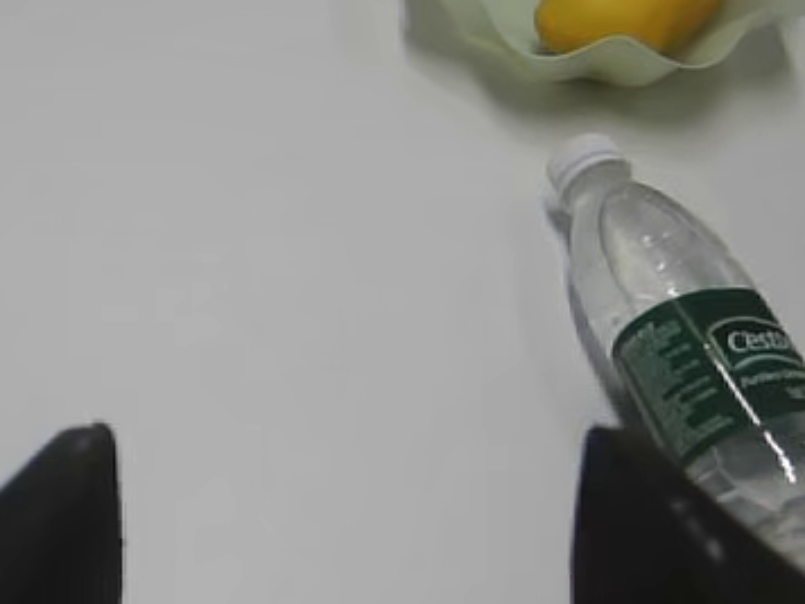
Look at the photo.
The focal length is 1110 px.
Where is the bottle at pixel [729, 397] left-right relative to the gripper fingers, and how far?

The horizontal offset in the image from the tool tip to the bottle at pixel [729, 397] is 5.1 in to the right.

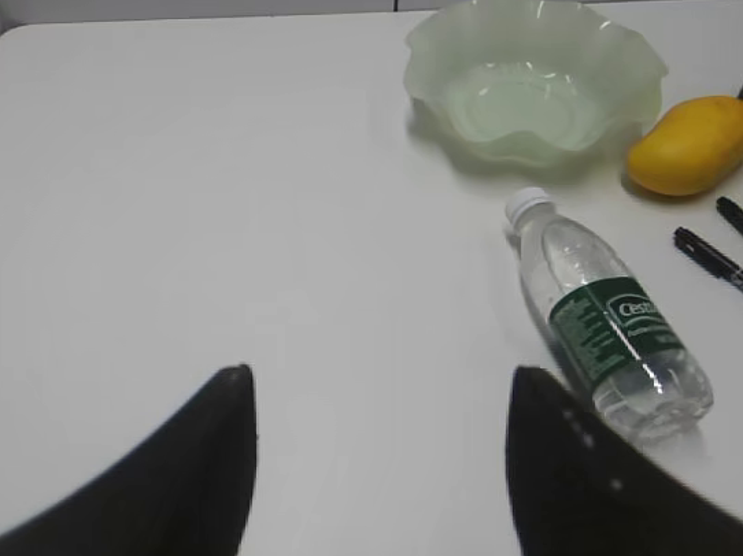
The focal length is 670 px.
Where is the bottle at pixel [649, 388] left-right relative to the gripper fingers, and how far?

The horizontal offset in the image from the tool tip to the bottle at pixel [649, 388] is 5.6 in to the right.

